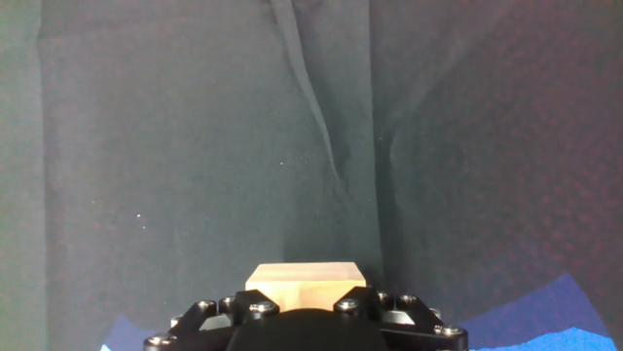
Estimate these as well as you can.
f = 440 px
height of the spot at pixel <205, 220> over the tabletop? 0.000 m
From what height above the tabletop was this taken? 0.309 m
